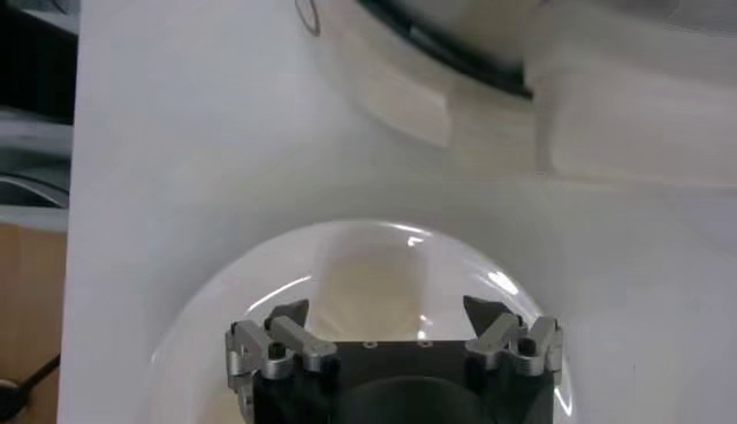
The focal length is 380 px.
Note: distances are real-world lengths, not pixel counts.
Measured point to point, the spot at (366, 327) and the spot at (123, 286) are 17.6 cm apart.
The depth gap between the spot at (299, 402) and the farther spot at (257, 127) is 14.9 cm.
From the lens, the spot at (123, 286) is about 27.0 cm away.
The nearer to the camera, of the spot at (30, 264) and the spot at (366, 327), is the spot at (366, 327).
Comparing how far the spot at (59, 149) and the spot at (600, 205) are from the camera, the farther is the spot at (59, 149).
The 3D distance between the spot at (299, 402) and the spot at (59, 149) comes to 88.3 cm.
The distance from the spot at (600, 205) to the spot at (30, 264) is 124.7 cm.
